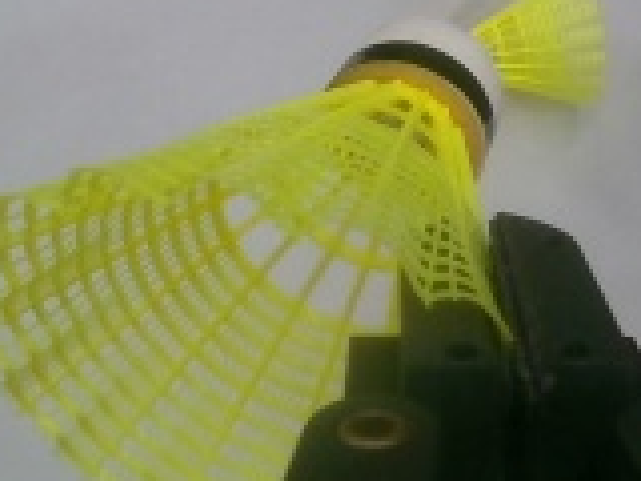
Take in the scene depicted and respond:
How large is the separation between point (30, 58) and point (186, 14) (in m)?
0.07

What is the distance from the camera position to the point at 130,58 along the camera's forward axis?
38.3cm

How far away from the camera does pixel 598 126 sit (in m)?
0.43

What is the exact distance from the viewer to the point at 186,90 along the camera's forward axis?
0.38m

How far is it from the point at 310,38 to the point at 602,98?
6.01 inches

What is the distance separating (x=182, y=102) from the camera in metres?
0.38

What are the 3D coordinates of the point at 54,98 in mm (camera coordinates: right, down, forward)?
(-108, -58, 367)

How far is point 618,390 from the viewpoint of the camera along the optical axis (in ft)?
0.25

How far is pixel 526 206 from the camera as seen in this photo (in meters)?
0.40

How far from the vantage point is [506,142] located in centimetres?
41.0

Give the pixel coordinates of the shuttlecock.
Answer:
(250, 298)

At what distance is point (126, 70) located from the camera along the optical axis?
380 mm

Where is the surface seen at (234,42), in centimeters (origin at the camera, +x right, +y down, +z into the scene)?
(-3.8, -9.0, 39.8)

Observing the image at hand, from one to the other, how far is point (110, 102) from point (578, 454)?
0.33 metres
